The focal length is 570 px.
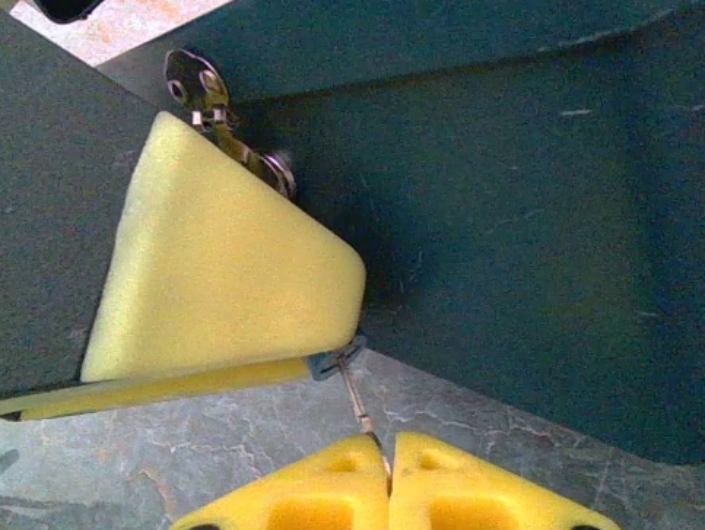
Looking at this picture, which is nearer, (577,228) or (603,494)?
(577,228)

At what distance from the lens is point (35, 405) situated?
0.072 meters

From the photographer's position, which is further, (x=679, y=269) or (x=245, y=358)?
(x=245, y=358)

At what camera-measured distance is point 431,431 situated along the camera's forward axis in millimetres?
177

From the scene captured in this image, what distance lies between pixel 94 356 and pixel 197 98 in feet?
0.185

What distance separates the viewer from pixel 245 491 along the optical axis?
0.075 metres

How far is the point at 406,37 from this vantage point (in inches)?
2.51

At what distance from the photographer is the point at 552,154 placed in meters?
0.060

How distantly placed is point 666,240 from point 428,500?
0.042 meters

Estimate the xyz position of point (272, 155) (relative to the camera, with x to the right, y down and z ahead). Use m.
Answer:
(-0.015, -0.020, 0.107)

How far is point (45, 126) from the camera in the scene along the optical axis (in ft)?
0.246

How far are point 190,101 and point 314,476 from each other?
7.2cm

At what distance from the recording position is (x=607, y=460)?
13.7cm

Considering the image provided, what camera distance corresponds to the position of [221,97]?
0.341ft

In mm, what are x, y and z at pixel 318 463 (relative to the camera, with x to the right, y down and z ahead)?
(-5, 28, 81)

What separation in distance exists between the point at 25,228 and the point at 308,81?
4.1cm

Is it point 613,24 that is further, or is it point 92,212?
point 92,212

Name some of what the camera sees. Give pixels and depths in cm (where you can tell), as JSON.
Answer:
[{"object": "metal hasp", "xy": [200, 89], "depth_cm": 10.5}, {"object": "key", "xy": [361, 406]}, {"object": "padlock", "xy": [320, 365], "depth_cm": 9.6}]
